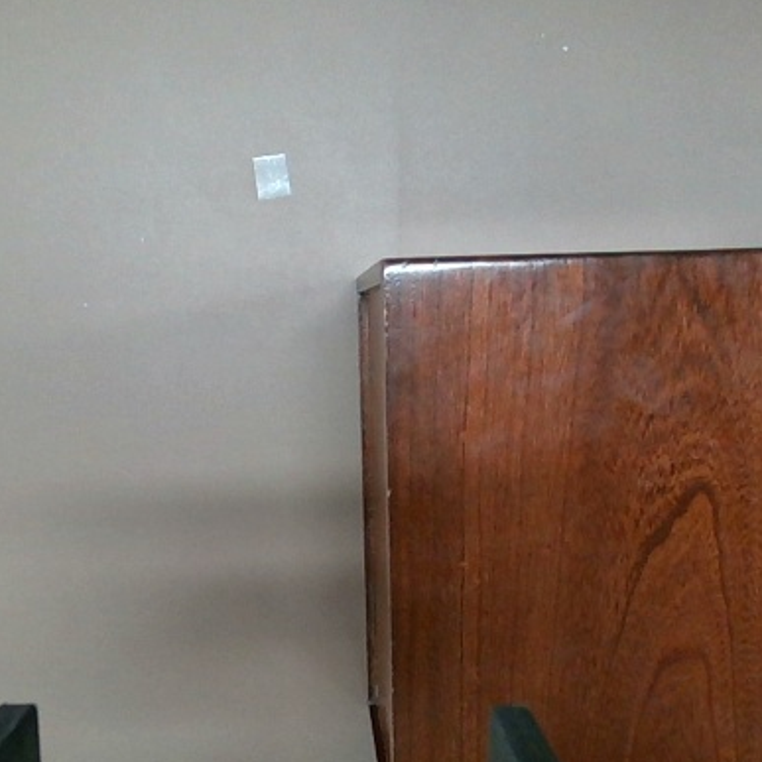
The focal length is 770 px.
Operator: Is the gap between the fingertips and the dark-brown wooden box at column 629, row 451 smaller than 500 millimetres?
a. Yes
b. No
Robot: a. Yes
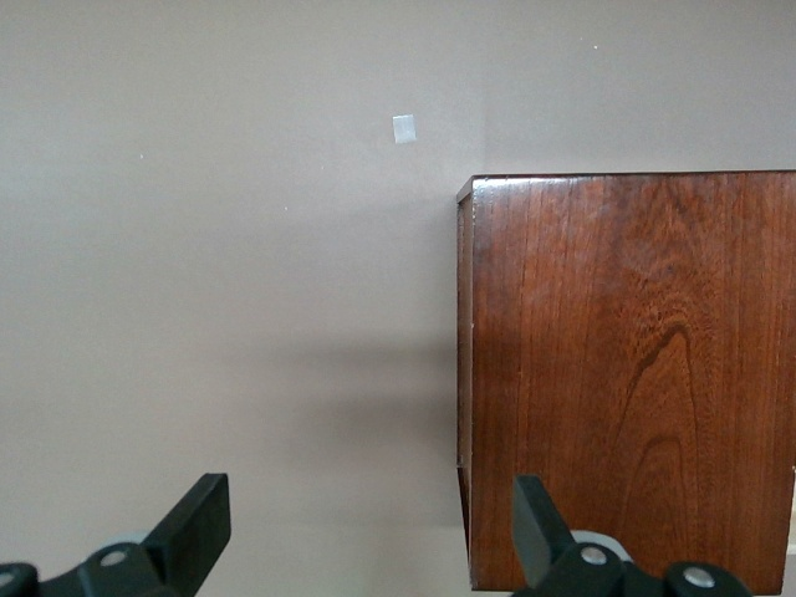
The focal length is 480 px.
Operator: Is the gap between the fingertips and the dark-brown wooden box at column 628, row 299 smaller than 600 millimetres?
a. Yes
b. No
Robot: a. Yes
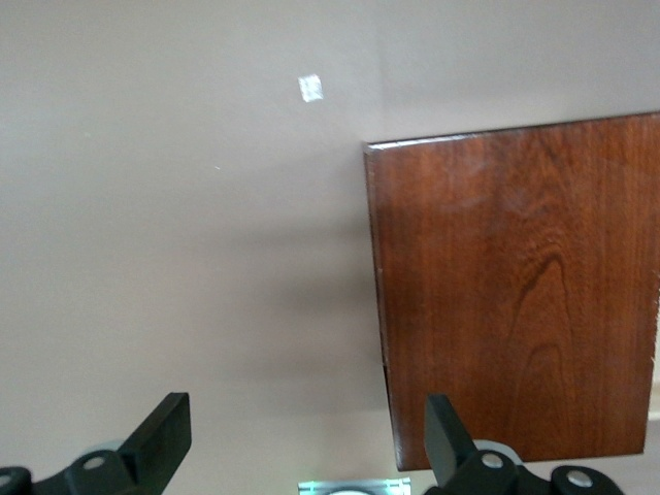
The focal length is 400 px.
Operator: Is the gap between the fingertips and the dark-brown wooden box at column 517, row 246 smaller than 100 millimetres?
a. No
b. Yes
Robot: a. No
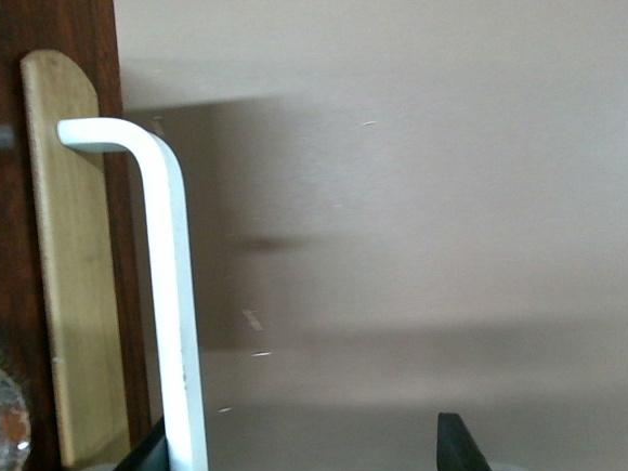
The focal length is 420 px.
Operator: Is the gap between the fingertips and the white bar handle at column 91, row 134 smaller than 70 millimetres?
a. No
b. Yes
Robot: a. No
